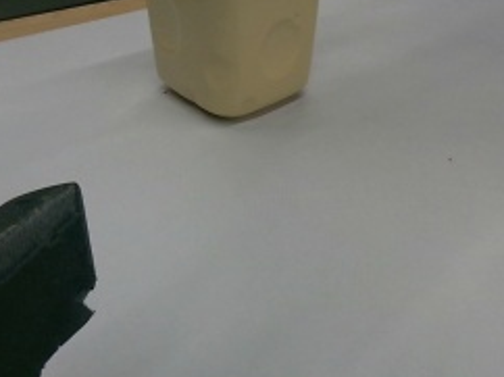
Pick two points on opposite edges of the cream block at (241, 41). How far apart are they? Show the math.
True size: about 9.6 cm
Edges: (155, 41), (313, 41)
Apparent size = 313 - 155 = 158 px
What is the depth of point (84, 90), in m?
0.30
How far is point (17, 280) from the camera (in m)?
0.07
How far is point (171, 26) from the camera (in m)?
0.26
